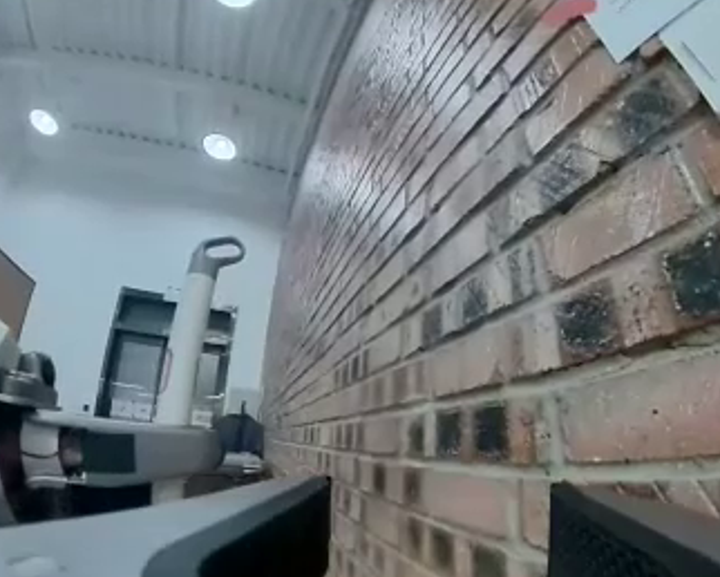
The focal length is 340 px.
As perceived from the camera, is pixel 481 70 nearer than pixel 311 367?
Yes

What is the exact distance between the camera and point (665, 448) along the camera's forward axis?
4.39 inches

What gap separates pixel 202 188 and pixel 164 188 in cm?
65.2

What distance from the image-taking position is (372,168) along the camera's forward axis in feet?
2.595

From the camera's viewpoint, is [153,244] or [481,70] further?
[153,244]

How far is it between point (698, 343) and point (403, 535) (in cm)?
37.0

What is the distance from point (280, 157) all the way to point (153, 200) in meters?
2.261

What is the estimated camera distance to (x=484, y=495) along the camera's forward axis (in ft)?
0.756

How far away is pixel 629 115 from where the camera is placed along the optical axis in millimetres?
167

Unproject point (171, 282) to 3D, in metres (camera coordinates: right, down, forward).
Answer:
(-2.978, -0.122, 5.227)

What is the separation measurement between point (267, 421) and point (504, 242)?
2650 mm

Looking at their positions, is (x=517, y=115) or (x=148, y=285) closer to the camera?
(x=517, y=115)

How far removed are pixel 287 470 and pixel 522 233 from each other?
4.406 feet

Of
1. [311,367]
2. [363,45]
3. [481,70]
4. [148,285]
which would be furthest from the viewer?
[148,285]

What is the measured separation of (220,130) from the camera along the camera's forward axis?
17.613ft

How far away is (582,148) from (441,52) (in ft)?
1.502

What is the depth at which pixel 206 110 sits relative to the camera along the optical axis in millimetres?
4996

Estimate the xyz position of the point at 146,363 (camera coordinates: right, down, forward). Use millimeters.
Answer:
(-3298, 1064, 4897)

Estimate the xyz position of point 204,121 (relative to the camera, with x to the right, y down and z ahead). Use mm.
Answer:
(-2559, -2659, 5206)

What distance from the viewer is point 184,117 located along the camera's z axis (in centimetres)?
511.2

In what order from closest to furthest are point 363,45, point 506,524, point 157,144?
1. point 506,524
2. point 363,45
3. point 157,144

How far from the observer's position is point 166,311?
16.943 feet

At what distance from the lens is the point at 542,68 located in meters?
0.264
